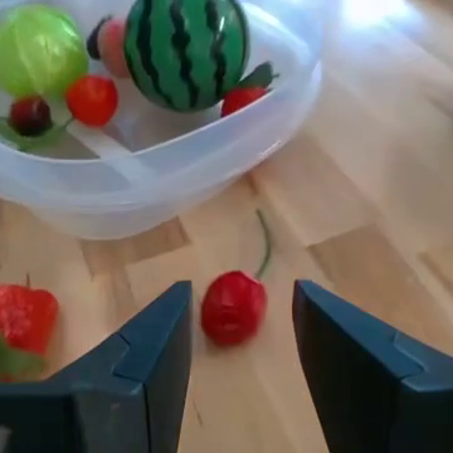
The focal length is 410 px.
Question: Measure the gap from the fingertips to the red berry at pixel (233, 303). Give it in inches.
Answer: 1.3 inches.

Question: Measure the gap from the fingertips to the tupperware. Give it in inches.
Answer: 2.2 inches.

